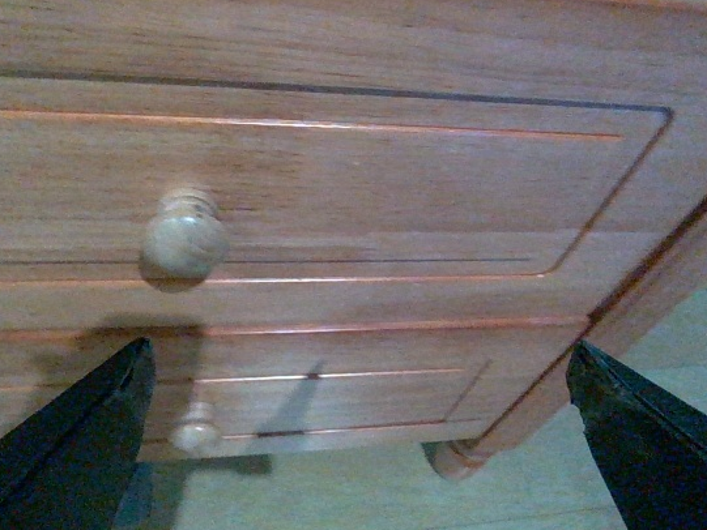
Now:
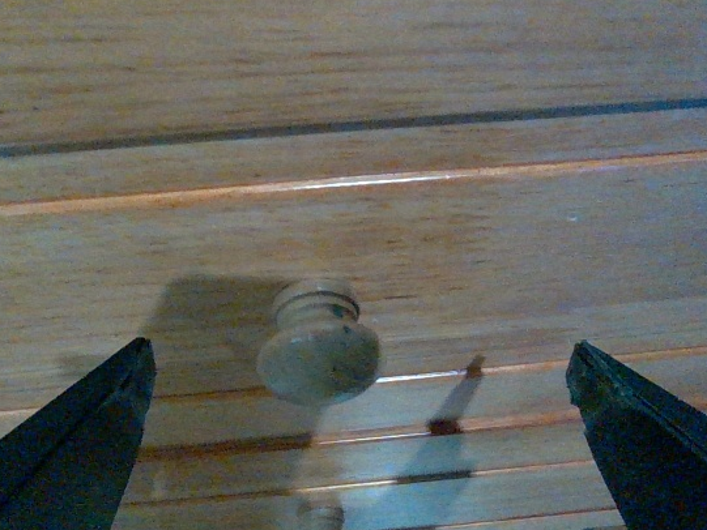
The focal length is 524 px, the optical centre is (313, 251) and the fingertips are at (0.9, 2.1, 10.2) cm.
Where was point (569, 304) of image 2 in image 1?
[364, 228]
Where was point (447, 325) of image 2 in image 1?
[281, 236]
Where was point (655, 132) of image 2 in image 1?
[398, 110]
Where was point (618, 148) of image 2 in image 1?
[377, 118]
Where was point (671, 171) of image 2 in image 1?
[412, 137]
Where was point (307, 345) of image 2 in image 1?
[172, 224]
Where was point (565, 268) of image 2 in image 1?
[357, 199]
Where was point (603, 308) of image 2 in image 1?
[388, 234]
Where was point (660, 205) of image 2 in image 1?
[411, 160]
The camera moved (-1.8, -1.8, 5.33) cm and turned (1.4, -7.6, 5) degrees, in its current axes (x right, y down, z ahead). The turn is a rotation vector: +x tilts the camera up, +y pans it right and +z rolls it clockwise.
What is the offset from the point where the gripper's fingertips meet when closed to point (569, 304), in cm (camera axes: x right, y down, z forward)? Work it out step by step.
Same point in image 1: (364, 228)
Lens distortion: small
With the camera's turn undone = (364, 228) rotated by (-1.4, 7.6, -5) degrees = (434, 233)
Shift in x = 434 - 569 = -135 px
Pixels from centre = 434 - 313 = 121 px
Depth = (focal length * move right - pixels from centre * move ahead) / shift = (524 * (-1.8) - 121 * 5.33) / (-135) = (-943.2 - 644.93) / (-135) = -1588.13 / (-135) = 11.8 cm
Right of the camera = (x - centre x) * depth / focal length = (569 - 313) * 11.8 / 524 = 5.8 cm
Down from the camera = (y - centre y) * depth / focal length = (304 - 251) * 11.8 / 524 = 1.2 cm
Offset = (right, down, depth) - fingertips = (5.8, 1.2, 11.8) - (0.9, 2.1, 10.2) = (4.9, -0.9, 1.6) cm
Is that point where the fingertips would close? no
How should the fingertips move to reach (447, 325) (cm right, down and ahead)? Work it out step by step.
Same point in image 1: (281, 236)
Lens distortion: small
With the camera's turn undone = (281, 236) rotated by (-1.4, 7.6, -5) degrees = (350, 249)
Shift in x = 350 - 447 = -97 px
Pixels from centre = 350 - 313 = 37 px
Depth = (focal length * move right - pixels from centre * move ahead) / shift = (524 * (-1.8) - 37 * 5.33) / (-97) = (-943.2 - 197.21) / (-97) = -1140.41 / (-97) = 11.8 cm
Right of the camera = (x - centre x) * depth / focal length = (447 - 313) * 11.8 / 524 = 3.0 cm
Down from the camera = (y - centre y) * depth / focal length = (325 - 251) * 11.8 / 524 = 1.7 cm
Offset = (right, down, depth) - fingertips = (3.0, 1.7, 11.8) - (0.9, 2.1, 10.2) = (2.1, -0.4, 1.6) cm
Is that point where the fingertips would close? no
